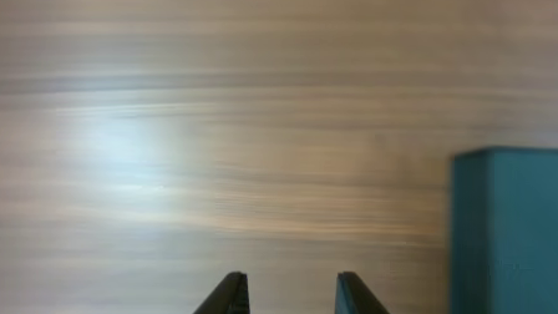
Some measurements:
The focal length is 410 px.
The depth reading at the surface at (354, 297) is 7.8 cm.
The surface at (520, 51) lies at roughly 37.6 cm from the camera.
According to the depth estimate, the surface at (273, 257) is 36.9 cm from the camera.
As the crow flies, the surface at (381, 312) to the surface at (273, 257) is 30.5 cm.
